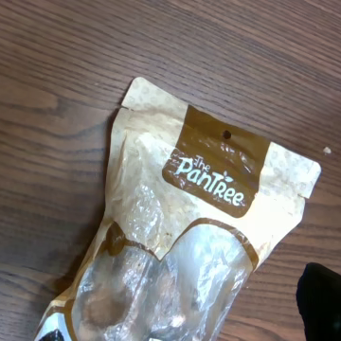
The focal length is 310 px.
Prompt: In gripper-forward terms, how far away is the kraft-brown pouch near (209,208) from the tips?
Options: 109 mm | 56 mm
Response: 109 mm

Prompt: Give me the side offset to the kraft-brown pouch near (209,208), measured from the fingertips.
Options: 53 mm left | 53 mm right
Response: 53 mm right

